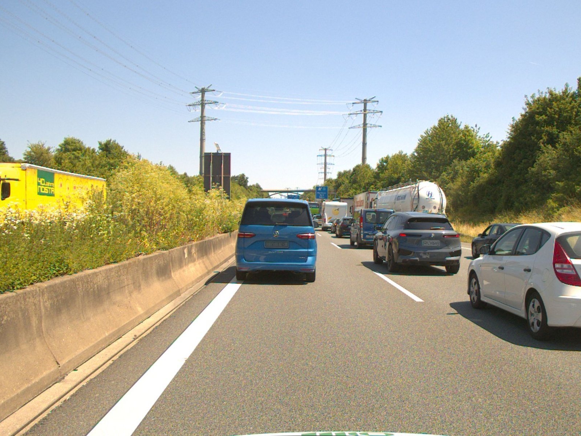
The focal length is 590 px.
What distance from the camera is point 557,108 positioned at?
49.8m

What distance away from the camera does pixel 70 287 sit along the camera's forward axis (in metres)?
6.37

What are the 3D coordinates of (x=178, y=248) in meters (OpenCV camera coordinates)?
(-2.35, 0.61, 12.43)

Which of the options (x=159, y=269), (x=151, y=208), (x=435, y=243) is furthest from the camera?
(x=435, y=243)

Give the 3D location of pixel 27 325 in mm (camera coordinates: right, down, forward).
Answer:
(-2333, 907, 5328)

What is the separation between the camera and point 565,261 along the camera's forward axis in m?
6.99

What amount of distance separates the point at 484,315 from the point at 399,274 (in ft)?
21.8

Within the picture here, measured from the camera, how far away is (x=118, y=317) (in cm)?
772

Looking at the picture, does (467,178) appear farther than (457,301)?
Yes

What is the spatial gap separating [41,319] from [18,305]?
0.49 metres

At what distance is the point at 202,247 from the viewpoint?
15.8 m

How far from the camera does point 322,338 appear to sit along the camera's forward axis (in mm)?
7424

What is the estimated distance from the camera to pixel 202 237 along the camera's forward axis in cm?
1591

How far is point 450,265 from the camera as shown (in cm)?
1703

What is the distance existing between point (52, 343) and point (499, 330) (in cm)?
564

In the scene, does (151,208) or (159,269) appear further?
(151,208)

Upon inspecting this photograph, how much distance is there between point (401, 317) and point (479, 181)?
5243 cm

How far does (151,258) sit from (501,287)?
18.8 ft

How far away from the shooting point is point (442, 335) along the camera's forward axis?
7.68 metres

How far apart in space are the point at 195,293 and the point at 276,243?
2.09 metres

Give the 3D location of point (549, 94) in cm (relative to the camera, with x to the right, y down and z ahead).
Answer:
(2266, -1029, 5028)

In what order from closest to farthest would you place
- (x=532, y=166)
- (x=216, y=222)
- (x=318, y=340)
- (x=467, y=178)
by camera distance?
(x=318, y=340)
(x=216, y=222)
(x=532, y=166)
(x=467, y=178)

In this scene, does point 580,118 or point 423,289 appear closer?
point 423,289
